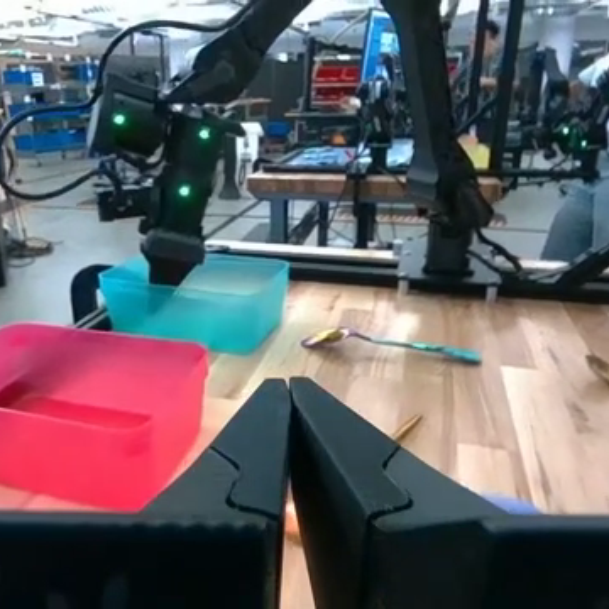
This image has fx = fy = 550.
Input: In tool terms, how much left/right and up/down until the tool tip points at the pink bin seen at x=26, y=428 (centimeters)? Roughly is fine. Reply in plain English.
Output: The horizontal and vertical correction to target the pink bin seen at x=26, y=428 is 15 centimeters to the left and 14 centimeters down.
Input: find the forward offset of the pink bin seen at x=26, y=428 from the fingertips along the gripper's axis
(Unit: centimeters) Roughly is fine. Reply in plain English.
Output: The gripper's remaining advance to be level with the pink bin seen at x=26, y=428 is 21 centimeters.
